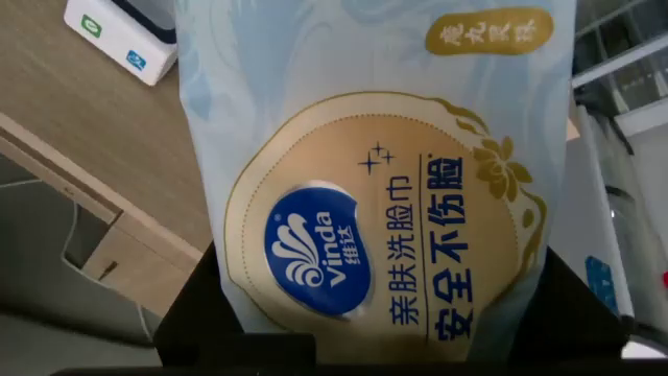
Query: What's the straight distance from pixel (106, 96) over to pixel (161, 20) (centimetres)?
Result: 9.6 centimetres
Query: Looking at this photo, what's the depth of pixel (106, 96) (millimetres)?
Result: Close to 347 millimetres.
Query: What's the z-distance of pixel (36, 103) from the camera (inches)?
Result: Looks like 12.1 inches.
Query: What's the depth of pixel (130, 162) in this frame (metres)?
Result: About 0.347 metres.
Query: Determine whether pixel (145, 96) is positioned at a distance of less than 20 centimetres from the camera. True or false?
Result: False.
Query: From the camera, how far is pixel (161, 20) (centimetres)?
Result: Somewhere near 34.4 centimetres.
